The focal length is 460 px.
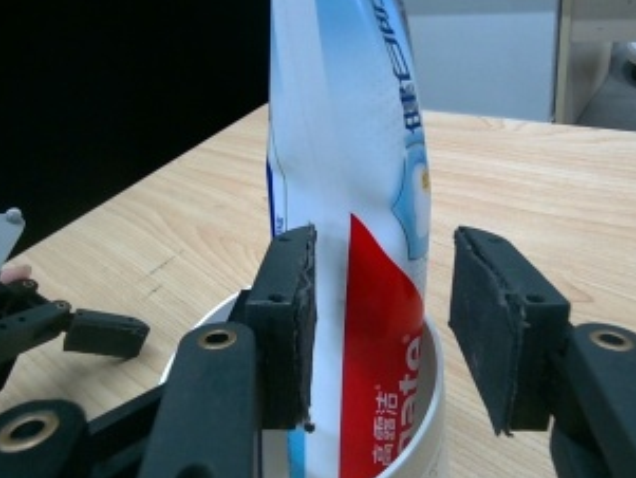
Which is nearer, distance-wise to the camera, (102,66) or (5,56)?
(5,56)

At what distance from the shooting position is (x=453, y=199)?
1.073 ft

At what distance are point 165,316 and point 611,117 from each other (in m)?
1.652

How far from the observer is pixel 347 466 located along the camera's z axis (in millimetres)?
118

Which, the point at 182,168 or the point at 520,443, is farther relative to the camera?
the point at 182,168

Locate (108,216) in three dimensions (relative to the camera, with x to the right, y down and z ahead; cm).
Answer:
(-19.2, -2.1, 43.6)

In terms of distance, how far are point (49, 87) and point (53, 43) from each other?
10.8 centimetres

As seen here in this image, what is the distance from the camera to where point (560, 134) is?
359 millimetres

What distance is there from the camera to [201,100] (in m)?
1.547

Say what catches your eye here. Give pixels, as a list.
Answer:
- toothpaste tube (353, 193)

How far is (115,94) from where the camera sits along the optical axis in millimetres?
1322

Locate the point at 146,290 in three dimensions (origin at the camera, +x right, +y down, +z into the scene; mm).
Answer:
(-121, 37, 333)

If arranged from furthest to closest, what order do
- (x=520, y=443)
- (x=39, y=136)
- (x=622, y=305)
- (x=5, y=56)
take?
(x=39, y=136)
(x=5, y=56)
(x=622, y=305)
(x=520, y=443)

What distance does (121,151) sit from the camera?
140.2 centimetres

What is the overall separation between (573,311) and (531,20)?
1.321 metres

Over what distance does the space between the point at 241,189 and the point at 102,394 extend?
8.07 inches

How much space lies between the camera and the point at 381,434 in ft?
0.361

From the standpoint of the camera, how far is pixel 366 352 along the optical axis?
9.3 centimetres
